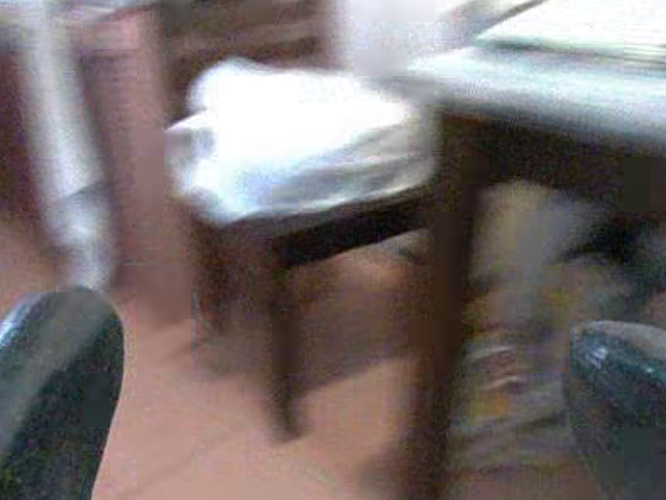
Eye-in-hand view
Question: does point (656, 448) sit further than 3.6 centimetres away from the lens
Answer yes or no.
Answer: Yes.

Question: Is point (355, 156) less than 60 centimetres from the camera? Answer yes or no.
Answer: No.

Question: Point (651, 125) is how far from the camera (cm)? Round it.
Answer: About 57 centimetres.

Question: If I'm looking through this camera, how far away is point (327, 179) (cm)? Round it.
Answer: About 108 centimetres.

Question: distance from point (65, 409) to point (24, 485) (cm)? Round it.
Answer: About 1 centimetre.

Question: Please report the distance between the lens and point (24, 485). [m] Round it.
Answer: About 0.06 metres.

